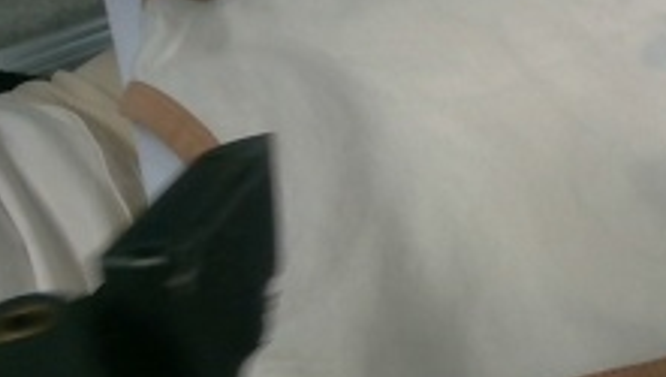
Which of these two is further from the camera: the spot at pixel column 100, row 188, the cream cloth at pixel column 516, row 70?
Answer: spot at pixel column 100, row 188
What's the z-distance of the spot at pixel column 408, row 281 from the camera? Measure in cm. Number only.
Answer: 16.9
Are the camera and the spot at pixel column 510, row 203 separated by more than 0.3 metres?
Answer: no
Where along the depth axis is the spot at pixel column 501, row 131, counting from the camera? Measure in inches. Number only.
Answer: 7.6
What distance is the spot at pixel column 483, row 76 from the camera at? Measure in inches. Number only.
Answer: 8.1
